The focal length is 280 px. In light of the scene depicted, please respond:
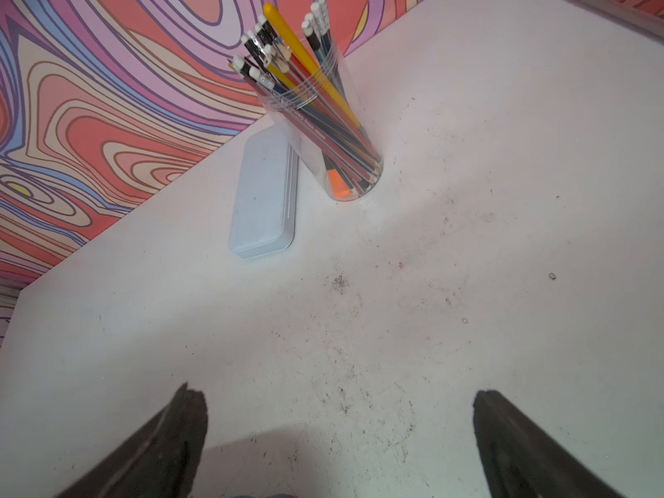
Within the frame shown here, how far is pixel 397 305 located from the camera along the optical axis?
0.276 m

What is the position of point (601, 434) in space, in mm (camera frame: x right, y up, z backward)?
(181, -116, -179)

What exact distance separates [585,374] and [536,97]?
0.265 m

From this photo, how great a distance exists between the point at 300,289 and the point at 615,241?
0.976ft

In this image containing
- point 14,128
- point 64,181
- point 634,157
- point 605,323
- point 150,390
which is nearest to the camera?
point 605,323

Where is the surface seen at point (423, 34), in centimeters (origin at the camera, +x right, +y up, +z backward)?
(14.2, 30.8, -42.2)

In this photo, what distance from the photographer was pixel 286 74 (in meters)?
0.222

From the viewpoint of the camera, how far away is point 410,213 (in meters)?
0.310

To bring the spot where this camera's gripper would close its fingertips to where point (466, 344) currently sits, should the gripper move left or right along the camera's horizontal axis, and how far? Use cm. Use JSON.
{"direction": "right", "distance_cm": 11.1}

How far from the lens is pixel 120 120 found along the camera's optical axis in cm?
51.5

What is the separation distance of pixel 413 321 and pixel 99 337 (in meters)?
0.509

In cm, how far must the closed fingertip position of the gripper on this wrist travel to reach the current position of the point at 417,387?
17.1

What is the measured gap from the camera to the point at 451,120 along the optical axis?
0.335 metres

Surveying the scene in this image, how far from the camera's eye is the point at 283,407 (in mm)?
287

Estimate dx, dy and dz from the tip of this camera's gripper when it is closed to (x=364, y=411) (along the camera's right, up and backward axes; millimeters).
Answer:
(25, -86, -156)

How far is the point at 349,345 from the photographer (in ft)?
0.924

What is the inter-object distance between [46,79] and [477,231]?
652mm

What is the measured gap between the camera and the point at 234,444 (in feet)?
0.968

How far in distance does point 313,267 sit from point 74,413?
1.370ft

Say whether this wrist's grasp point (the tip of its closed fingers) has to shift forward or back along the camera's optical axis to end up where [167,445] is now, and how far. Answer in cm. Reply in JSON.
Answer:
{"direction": "back", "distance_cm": 1.8}

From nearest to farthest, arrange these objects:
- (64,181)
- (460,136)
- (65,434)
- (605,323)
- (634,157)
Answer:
(605,323) < (634,157) < (460,136) < (65,434) < (64,181)

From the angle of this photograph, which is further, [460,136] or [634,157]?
[460,136]

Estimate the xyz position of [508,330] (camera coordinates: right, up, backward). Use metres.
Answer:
(0.147, -0.063, -0.225)

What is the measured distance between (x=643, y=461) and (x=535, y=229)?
0.532ft

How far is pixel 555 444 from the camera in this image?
6.5 cm

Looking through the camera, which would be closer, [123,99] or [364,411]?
[364,411]

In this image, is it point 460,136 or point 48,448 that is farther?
point 48,448
